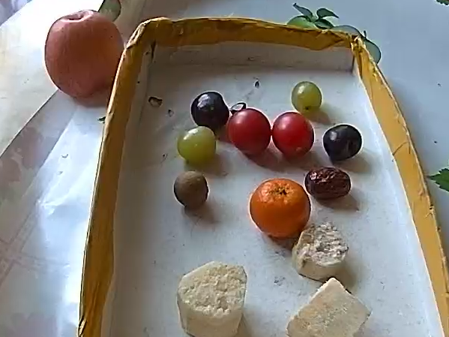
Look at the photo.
The orange mandarin — how wide is it in reality? Answer in centimeters. Tell me briefly. Answer not visible if you can't see it.
Answer: A gripper closing on the orange mandarin needs an opening of about 3.6 centimetres.
Distance of the brown date from the lens? Answer in centimeters. Tell me briefly. Answer not visible if you can't see it.
Answer: Relative to the camera, the brown date sits at a depth of 27.8 centimetres.
Do you have the red apple in sight? (yes/no)
Answer: Yes.
Give the pixel coordinates of the tray. Answer not visible if you can't see it.
Answer: (261, 302)
